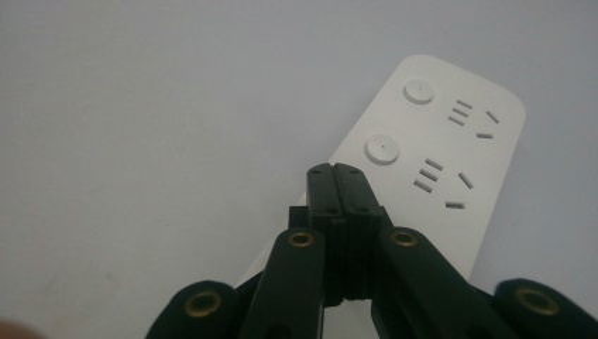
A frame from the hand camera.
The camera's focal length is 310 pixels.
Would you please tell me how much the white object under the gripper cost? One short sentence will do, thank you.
I'm sorry, but I can't tell its price from the photo.
If I'm looking through this camera, how far away is the power strip near x=453, y=149? (in centimetres)
Around 14 centimeters.
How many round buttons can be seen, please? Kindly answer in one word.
Two
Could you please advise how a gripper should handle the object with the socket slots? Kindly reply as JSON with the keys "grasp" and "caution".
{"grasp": "Hold it by its outer side edges with a gentle, steady grip", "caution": "Keep the gripper tips out of the slots and avoid pressing the round buttons"}
Is the surface at x=471, y=232 or is the surface at x=564, y=122 the farther one from the camera?
The surface at x=564, y=122.
Where along the depth axis is the surface at x=549, y=215, counting from the camera? (in centimetres)
Around 16 centimeters.
How much farther from the camera is the surface at x=301, y=153 than the surface at x=209, y=264? (in centimetres)
Around 3 centimeters.
